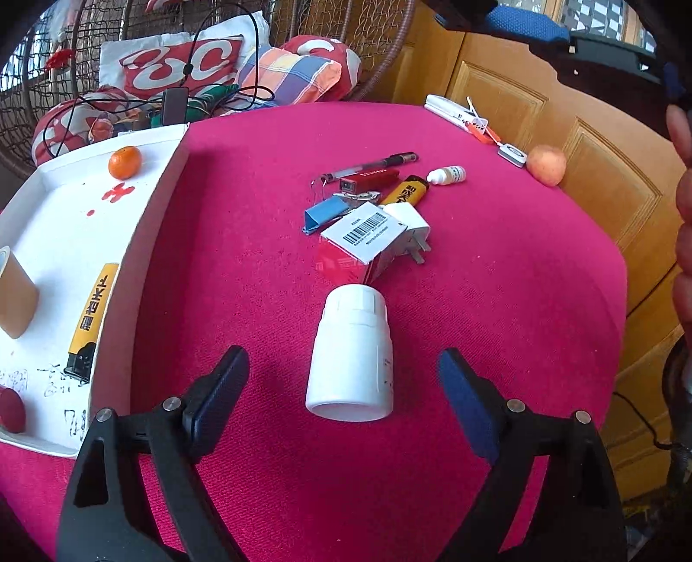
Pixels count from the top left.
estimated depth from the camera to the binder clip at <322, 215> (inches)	6.9
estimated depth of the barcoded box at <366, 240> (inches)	5.8
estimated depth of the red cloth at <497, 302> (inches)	7.0
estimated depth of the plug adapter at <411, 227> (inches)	6.7
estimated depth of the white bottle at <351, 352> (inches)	4.0
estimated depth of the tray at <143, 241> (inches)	5.1
